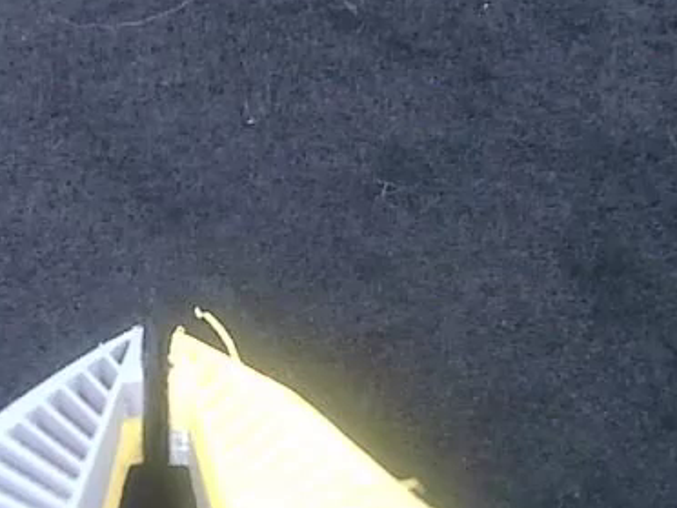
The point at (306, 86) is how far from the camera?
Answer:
I'd estimate 14.2 centimeters.
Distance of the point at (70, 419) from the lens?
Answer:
The point at (70, 419) sits about 10.6 centimeters away.
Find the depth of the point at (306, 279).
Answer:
The depth is 13.7 centimeters.
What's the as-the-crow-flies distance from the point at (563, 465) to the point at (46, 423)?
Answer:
It's about 8.0 centimeters.
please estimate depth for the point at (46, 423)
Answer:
10.3 centimeters or so.
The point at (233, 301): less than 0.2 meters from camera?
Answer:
yes
